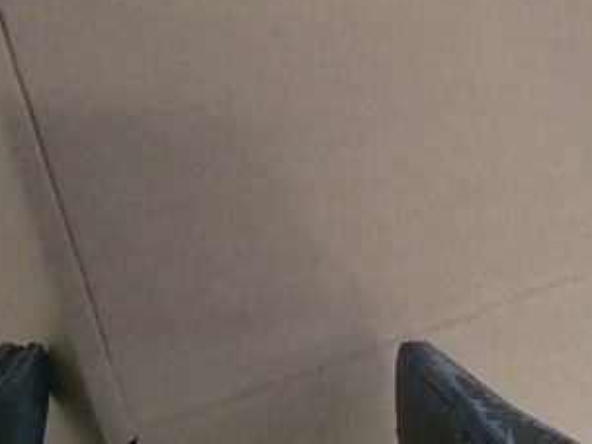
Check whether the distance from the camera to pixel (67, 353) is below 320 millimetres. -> yes
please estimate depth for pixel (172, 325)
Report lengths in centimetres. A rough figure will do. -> Around 14 centimetres.
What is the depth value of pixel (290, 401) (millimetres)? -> I'd estimate 149 millimetres.
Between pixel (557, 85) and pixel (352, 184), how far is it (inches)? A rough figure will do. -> approx 3 inches
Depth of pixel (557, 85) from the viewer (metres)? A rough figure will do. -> Roughly 0.21 metres.
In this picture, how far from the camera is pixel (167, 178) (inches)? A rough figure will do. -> It's 6 inches away.
